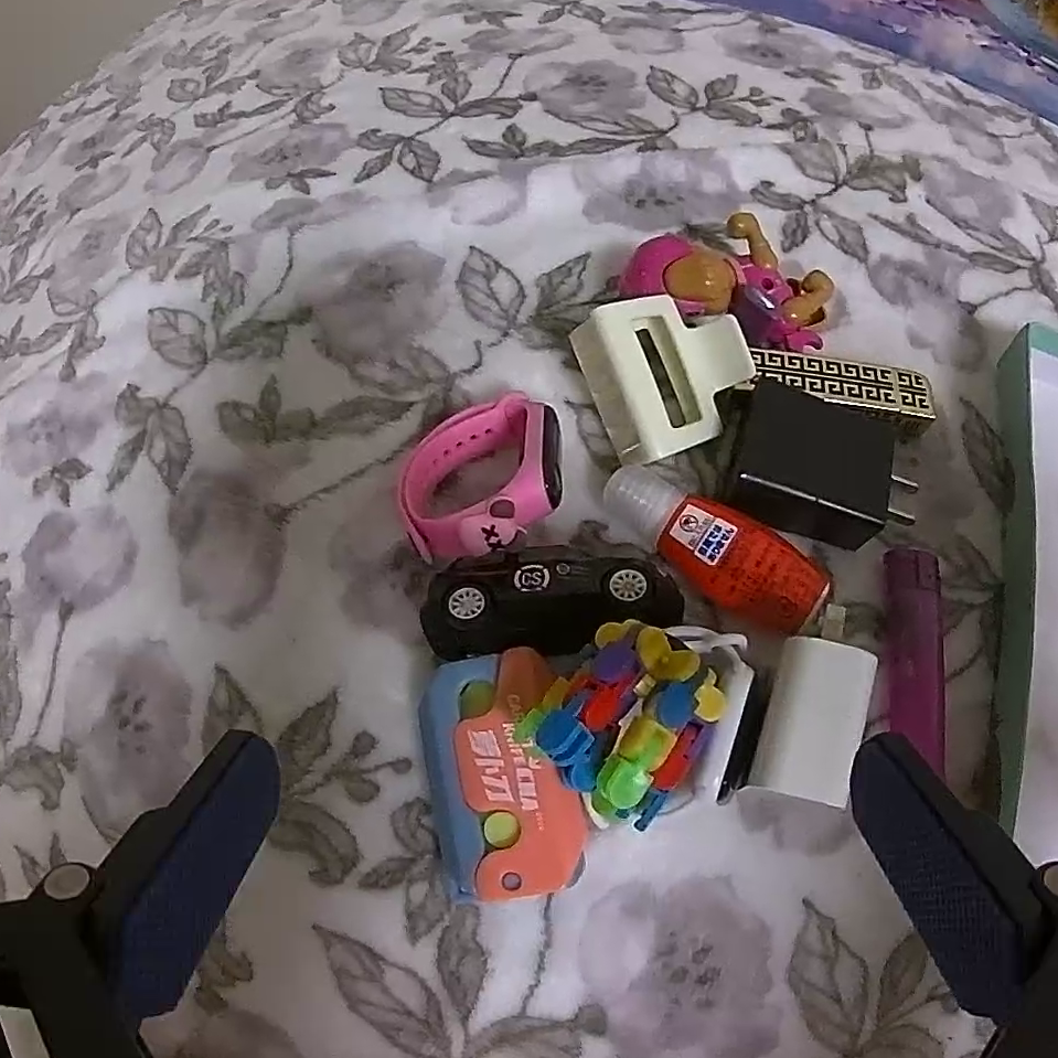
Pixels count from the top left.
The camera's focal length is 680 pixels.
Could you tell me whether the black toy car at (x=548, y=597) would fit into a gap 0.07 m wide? yes
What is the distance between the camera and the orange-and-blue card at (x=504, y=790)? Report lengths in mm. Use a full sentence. The distance between the lens and the orange-and-blue card at (x=504, y=790) is 175 mm.
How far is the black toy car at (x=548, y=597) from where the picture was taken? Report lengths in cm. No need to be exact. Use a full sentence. The distance from the camera to the black toy car at (x=548, y=597) is 18 cm.
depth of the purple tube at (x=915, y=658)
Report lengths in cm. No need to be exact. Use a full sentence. The z-distance from the camera to the purple tube at (x=915, y=658) is 19 cm.
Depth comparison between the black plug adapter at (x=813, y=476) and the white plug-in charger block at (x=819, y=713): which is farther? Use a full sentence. Between the black plug adapter at (x=813, y=476) and the white plug-in charger block at (x=819, y=713), the object deeper in the scene is the black plug adapter.
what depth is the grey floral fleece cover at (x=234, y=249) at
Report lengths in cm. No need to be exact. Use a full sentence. Along the camera's viewing axis, the grey floral fleece cover at (x=234, y=249) is 27 cm out.
